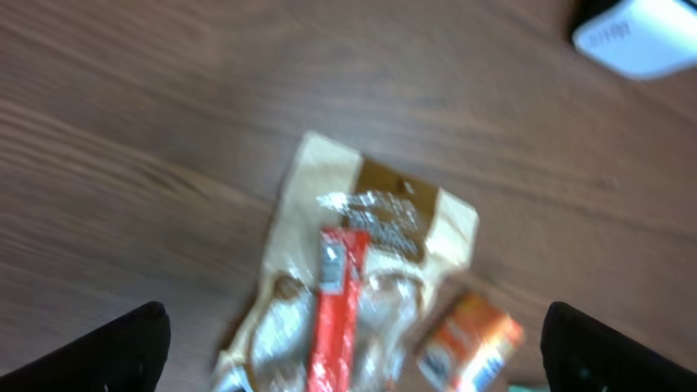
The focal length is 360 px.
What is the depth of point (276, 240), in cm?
25.2
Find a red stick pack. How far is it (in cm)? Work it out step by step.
Position in the image: (344, 241)
Endpoints: (318, 309), (357, 312)
Apparent span = √((357 − 318)² + (312 − 309)²) = 39 px
Real span ≈ 2.7 cm
Distance = focal length × real span ÷ apparent span = 360 × 2.7 ÷ 39 = 24.9 cm
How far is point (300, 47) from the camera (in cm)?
24.9
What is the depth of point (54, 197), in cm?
22.1
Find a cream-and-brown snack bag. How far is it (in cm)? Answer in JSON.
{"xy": [344, 192], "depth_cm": 25.0}
